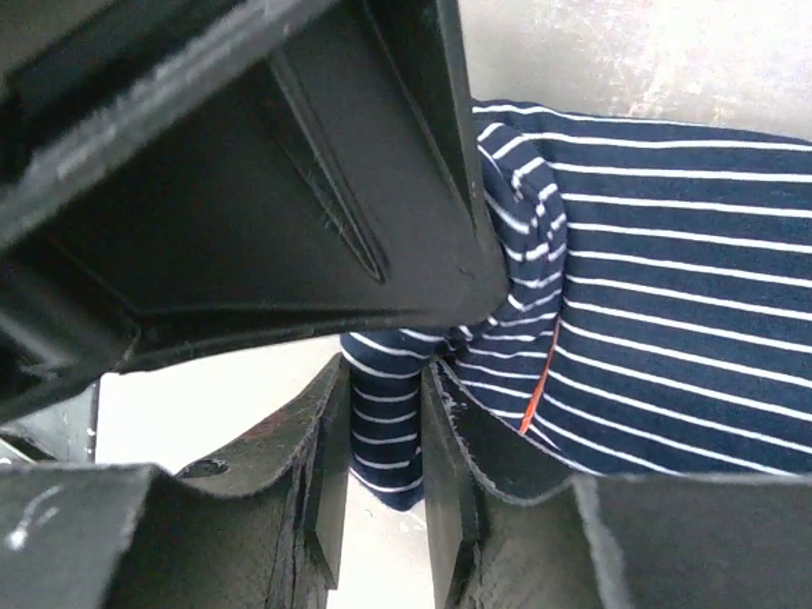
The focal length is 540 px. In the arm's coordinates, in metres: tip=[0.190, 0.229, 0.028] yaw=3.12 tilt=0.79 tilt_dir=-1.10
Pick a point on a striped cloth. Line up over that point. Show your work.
Striped cloth: pixel (681, 246)
Where the gripper would land: (386, 366)
Error right in the picture ≈ 0.070 m
Error up in the picture ≈ 0.037 m
Picture right, in the arm's axes = (cos(yaw), sin(yaw)) = (cos(3.12), sin(3.12)) = (-1.000, 0.022)
Picture up, in the arm's axes = (-sin(yaw), cos(yaw)) = (-0.022, -1.000)
Move = error right × picture right + error up × picture up = 0.070 × (-1.000, 0.022) + 0.037 × (-0.022, -1.000) = (-0.071, -0.035) m
Goal = tip + move = (0.190, 0.229) + (-0.071, -0.035) = (0.119, 0.194) m
Distance to move = √((-0.071)² + (-0.035)²) = 0.079 m
Already lined up (within 0.02 m)? 0.079 ≥ 0.02, so no
